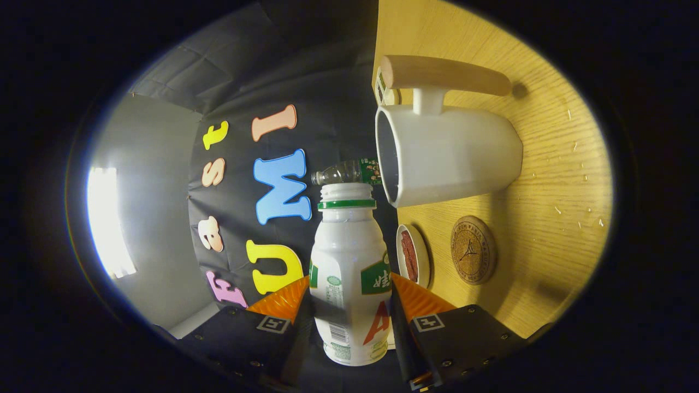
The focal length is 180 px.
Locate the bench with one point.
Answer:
(546,180)

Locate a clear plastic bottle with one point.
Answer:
(344, 172)

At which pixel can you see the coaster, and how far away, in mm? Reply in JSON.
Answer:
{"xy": [473, 250], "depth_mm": 156}

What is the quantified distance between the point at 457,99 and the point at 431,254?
10.74 inches

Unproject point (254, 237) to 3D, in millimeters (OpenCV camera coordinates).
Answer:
(-497, 191, 770)

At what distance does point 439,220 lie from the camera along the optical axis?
0.250 m

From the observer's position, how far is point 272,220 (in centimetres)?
76.7

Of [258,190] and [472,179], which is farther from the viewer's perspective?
[258,190]

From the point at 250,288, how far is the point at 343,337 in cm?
98.3

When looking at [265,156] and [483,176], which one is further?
[265,156]

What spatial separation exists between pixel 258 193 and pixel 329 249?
823 mm

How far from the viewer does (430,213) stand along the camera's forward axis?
11.24 inches

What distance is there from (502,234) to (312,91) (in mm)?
1042

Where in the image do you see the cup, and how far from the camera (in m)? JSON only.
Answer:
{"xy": [444, 155], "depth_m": 0.082}

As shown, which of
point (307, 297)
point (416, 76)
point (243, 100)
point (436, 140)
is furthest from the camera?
point (243, 100)

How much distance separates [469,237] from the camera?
0.164m

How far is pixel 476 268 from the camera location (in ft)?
0.483

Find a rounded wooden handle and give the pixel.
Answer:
(444, 73)

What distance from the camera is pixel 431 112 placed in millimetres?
77

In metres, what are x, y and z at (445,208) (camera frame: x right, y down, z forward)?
(0.125, 0.009, 0.227)

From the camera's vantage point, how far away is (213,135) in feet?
2.681

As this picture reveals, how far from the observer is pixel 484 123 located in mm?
81
